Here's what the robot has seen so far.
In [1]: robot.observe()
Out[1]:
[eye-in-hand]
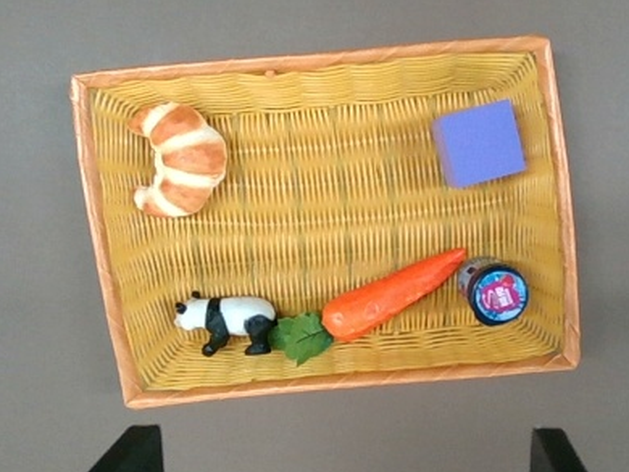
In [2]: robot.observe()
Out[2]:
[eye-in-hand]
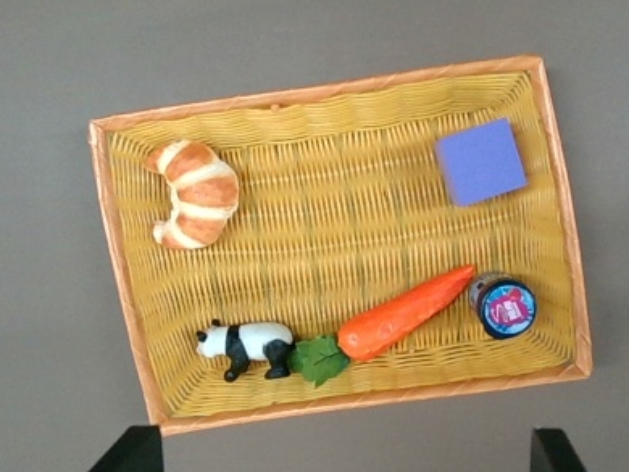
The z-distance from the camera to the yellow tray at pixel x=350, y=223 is 0.596 metres.
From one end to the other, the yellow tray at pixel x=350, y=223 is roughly 0.398 metres.
